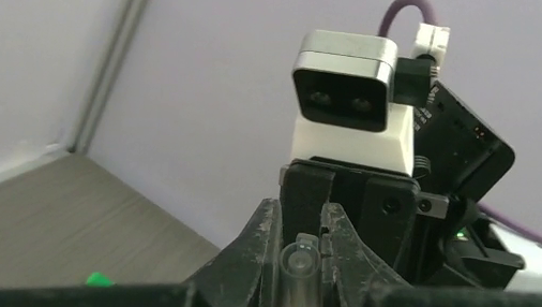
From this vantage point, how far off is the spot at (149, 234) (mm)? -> Around 795 mm.
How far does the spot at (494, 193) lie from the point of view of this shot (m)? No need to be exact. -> The depth is 0.70 m.
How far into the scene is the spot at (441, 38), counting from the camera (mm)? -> Estimated at 206 mm.
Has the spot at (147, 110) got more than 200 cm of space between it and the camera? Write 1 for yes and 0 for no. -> 0
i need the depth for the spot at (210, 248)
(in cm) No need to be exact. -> About 84 cm from the camera.
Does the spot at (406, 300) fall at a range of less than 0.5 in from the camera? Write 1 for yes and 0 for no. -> 0
